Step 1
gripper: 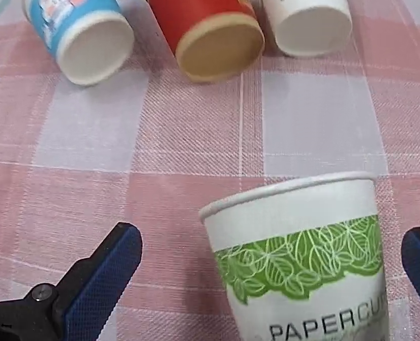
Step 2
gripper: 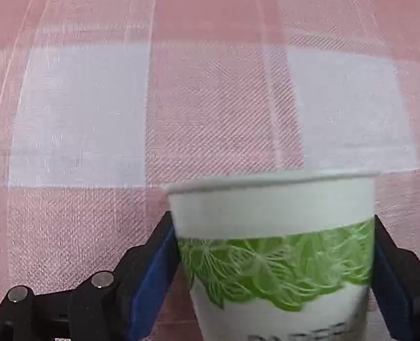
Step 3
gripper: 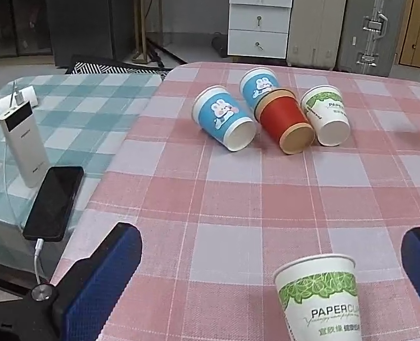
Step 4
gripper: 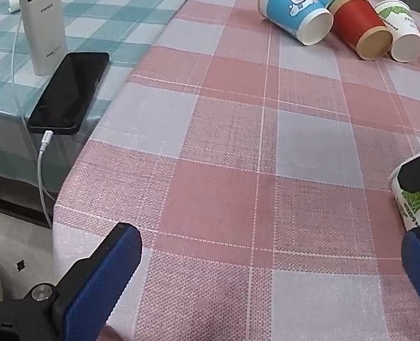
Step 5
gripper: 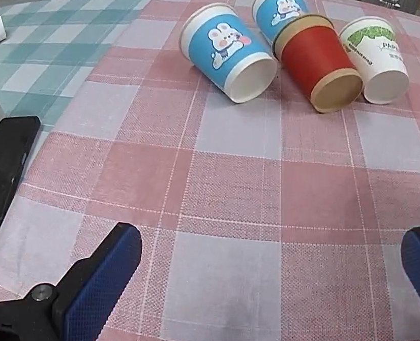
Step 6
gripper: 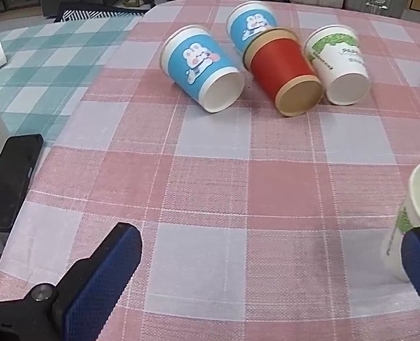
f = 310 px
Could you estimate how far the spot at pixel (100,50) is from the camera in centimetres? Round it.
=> 63
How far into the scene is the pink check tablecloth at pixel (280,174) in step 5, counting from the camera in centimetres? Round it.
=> 25
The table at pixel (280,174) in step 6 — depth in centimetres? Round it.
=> 29
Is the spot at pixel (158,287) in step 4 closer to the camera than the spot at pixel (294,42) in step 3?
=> Yes.
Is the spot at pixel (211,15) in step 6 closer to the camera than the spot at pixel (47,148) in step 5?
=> No.
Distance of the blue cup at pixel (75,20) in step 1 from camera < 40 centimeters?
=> Yes.
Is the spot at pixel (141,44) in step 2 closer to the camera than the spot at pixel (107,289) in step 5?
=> No.
